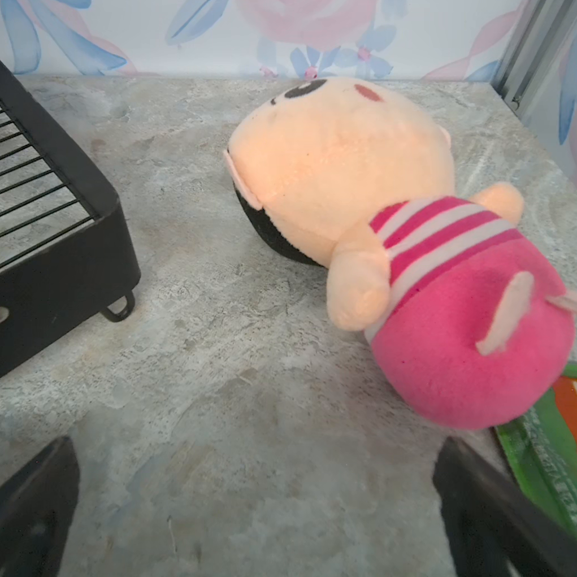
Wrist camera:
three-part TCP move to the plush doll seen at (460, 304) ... right by 0.075 m, up by 0.004 m, forward by 0.058 m
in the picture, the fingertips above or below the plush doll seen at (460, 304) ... below
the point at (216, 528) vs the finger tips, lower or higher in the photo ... lower
